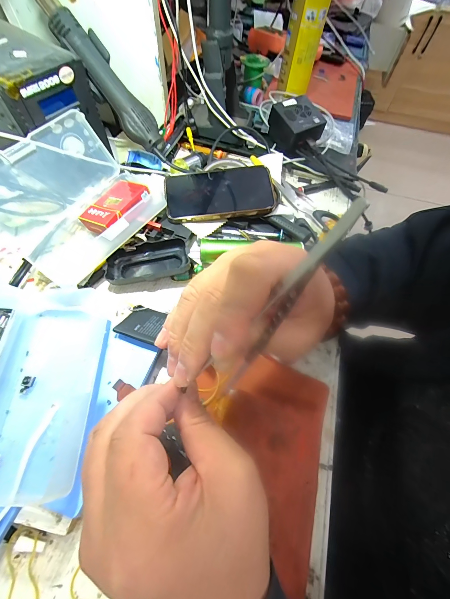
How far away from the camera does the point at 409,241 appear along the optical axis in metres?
0.303

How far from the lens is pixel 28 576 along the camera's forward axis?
0.223 meters

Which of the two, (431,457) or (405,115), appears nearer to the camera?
(431,457)

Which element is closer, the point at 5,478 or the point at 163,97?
the point at 5,478

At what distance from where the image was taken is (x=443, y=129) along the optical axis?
2045 millimetres

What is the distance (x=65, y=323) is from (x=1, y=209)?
213 mm

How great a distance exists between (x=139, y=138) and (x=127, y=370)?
0.340m

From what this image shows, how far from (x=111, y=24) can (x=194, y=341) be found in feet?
1.690

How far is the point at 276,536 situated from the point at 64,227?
17.43 inches

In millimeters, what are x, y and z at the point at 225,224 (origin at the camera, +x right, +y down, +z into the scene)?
(1, -115, 407)

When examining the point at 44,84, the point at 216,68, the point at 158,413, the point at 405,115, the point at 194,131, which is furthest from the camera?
the point at 405,115

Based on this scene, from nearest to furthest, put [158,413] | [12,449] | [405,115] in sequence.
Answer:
1. [158,413]
2. [12,449]
3. [405,115]

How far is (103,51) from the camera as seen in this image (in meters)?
0.368

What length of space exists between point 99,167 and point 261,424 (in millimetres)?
424

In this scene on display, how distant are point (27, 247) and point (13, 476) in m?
0.289

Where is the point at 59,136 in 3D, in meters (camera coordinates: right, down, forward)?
(-0.225, -0.221, 0.358)

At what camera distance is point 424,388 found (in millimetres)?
252

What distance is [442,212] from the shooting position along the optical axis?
0.300 meters

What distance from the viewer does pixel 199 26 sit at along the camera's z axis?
1.296 feet

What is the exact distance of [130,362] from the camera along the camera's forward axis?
290 mm

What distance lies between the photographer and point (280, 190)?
45.2 centimetres

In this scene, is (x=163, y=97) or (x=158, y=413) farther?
(x=163, y=97)

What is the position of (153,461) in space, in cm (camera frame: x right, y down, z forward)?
(-3.2, 7.4, 12.0)
